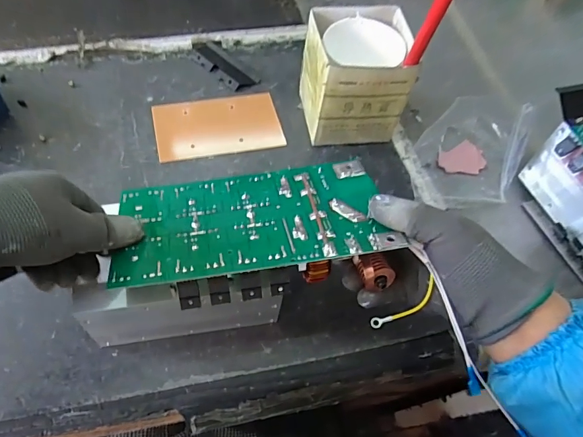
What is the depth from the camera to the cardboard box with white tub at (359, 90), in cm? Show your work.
Edge pixels: (359, 6), (359, 144)
Real size across the view ≈ 17.3 cm
Size in pixels = 144 - 6 = 138 px
Focal length ≈ 390 px
Depth = focal length · real size / size in pixels = 390 · 17.3 / 138 = 48.9 cm
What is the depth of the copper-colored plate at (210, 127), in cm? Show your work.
Edge pixels: (155, 135), (279, 118)
Real size across the view ≈ 16.5 cm
Size in pixels = √((279 - 155)² + (135 - 118)²) = 125 px
Depth = focal length · real size / size in pixels = 390 · 16.5 / 125 = 51.5 cm
